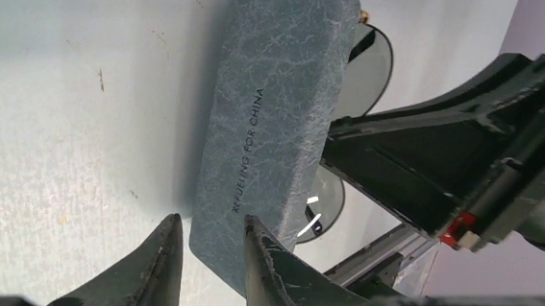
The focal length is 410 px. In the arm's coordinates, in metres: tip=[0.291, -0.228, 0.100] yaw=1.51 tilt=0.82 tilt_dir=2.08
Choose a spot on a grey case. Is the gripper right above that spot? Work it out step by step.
Grey case: pixel (291, 18)
Going straight down, the gripper lands at: (92, 148)
Offset right in the picture ≈ 0.073 m
Offset up in the picture ≈ 0.062 m
Picture right, in the arm's axes = (cos(yaw), sin(yaw)) = (cos(1.51), sin(1.51)) = (0.061, 0.998)
Picture up, in the arm's axes = (-sin(yaw), cos(yaw)) = (-0.998, 0.061)
Move = offset right * picture right + offset up * picture up = 0.073 * (0.061, 0.998) + 0.062 * (-0.998, 0.061) = (-0.057, 0.077) m
New position = tip + move = (0.291, -0.228) + (-0.057, 0.077) = (0.234, -0.151) m
Distance to move = sqrt((-0.057)^2 + 0.077^2) = 0.096 m
Lined up (within 0.02 m)? 0.096 >= 0.02, so no
